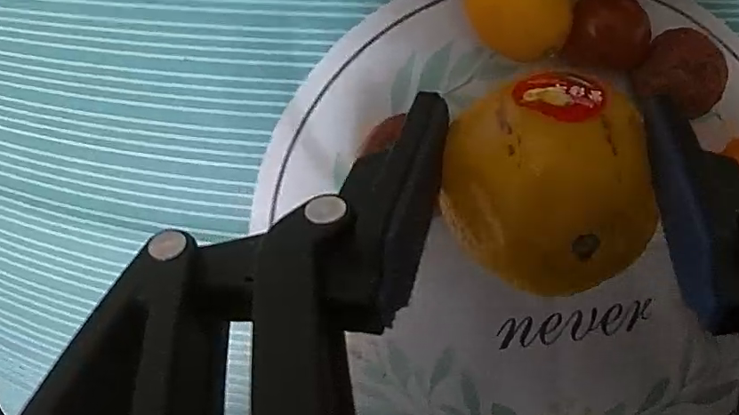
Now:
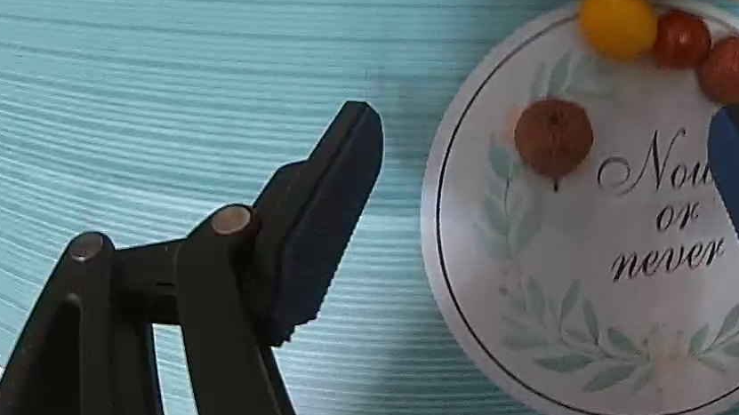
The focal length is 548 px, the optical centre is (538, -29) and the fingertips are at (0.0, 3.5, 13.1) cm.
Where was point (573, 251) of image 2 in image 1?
[446, 310]
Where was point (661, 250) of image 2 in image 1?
[565, 313]
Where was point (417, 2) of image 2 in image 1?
out of view
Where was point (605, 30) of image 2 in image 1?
[498, 14]
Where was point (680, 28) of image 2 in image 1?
[607, 15]
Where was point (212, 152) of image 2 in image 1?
[24, 151]
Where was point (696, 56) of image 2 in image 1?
[630, 55]
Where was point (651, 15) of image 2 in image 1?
out of view
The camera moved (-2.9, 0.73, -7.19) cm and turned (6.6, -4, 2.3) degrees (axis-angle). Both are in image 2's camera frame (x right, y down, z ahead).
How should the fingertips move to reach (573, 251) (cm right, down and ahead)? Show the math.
In image 1: (446, 310)
Lens distortion: too large to triangulate
Depth: about 20.5 cm
Right of the camera: about 1.4 cm
Down from the camera: about 11.6 cm
Offset = (right, down, depth) - fingertips = (1.4, 11.6, 20.5) - (0.0, 3.5, 13.1) = (1.4, 8.1, 7.4) cm
Between the fingers? no
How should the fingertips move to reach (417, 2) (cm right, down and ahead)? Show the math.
In image 1: out of view, so can't triangulate
Depth: about 24.6 cm
Right of the camera = (x - centre x) * depth / focal length = (417 - 538) * 24.6 / 548 = -5.4 cm
Down from the camera = (y - centre y) * depth / focal length = (2 - (-29)) * 24.6 / 548 = 1.4 cm
Offset = (right, down, depth) - fingertips = (-5.4, 1.4, 24.6) - (0.0, 3.5, 13.1) = (-5.4, -2.1, 11.5) cm
Between the fingers? no
